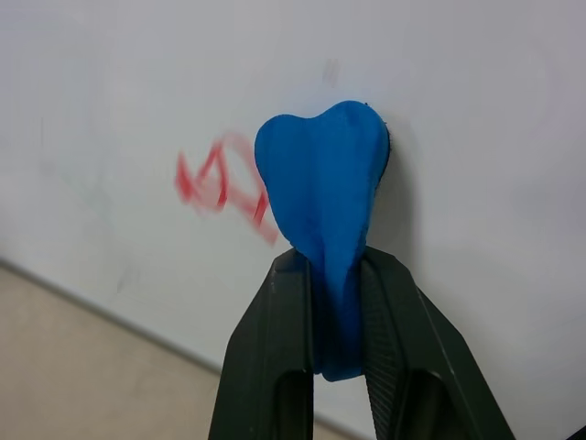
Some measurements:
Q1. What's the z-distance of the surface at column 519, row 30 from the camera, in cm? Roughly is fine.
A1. About 8 cm.

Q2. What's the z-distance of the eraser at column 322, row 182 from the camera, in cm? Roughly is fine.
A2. About 9 cm.

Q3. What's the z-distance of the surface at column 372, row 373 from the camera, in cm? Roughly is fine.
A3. About 8 cm.

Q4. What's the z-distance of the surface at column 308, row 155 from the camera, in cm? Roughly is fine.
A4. About 9 cm.

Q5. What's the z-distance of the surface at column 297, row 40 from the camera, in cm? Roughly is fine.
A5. About 10 cm.

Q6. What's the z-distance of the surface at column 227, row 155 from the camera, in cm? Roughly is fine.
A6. About 12 cm.

